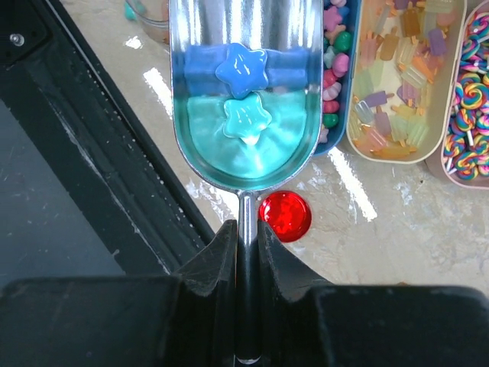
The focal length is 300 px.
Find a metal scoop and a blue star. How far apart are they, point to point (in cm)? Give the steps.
Metal scoop: pixel (286, 27), depth: about 11.0 cm
Blue star: pixel (241, 70), depth: about 11.1 cm
Offset across the image: about 2.3 cm
Depth offset = 11.1 - 11.0 = 0.1 cm
Straight-line distance = sqrt(offset across the image^2 + depth offset^2) = sqrt(2.3^2 + 0.1^2) = 2.3 cm
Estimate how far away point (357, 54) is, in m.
0.328
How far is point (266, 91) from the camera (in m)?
0.115
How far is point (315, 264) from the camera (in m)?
0.385
